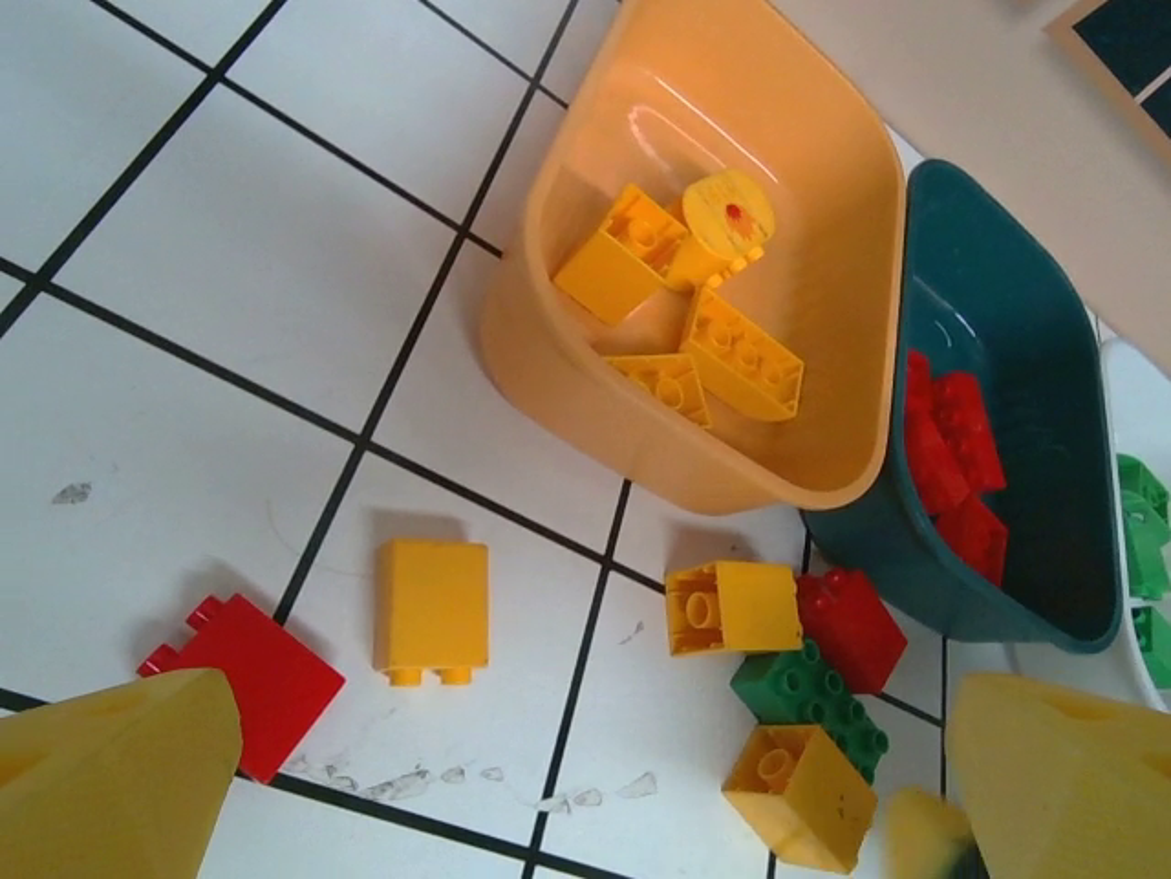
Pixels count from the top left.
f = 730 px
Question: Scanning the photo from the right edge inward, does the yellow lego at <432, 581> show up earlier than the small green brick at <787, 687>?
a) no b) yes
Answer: a)

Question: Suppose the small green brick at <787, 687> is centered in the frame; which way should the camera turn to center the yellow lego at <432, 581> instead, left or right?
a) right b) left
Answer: b)

